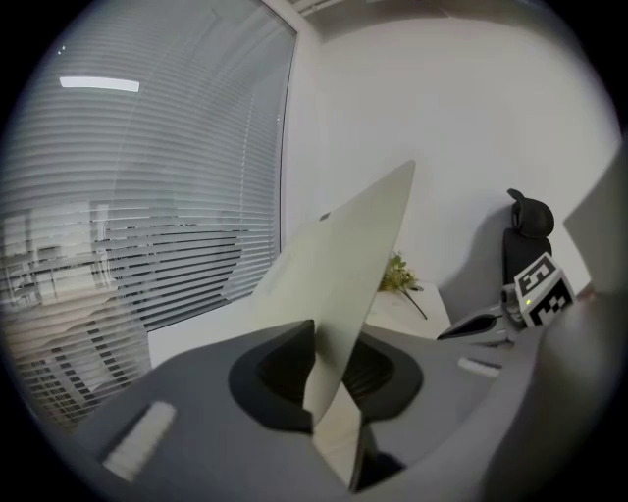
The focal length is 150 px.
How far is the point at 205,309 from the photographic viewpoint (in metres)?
0.365

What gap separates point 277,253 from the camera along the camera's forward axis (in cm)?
59.5

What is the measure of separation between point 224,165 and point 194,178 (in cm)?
10.6

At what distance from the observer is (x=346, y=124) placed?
626mm

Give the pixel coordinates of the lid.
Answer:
[348,246]

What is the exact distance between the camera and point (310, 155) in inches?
27.07

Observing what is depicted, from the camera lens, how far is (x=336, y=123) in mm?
650

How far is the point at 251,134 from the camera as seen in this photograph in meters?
0.439

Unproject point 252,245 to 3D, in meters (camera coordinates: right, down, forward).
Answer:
(-0.227, -0.014, 0.510)

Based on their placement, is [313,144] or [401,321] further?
[313,144]

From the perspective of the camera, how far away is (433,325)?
0.291 m

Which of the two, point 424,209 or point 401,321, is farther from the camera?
point 424,209

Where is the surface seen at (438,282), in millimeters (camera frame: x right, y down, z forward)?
(529, 144, 522)

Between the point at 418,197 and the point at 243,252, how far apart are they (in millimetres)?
727

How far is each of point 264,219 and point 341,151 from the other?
522 mm

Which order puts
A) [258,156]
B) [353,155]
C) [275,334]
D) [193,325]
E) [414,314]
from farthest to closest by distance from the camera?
[353,155] > [258,156] > [414,314] > [193,325] > [275,334]

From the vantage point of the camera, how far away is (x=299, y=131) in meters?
0.591

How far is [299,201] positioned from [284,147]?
245mm
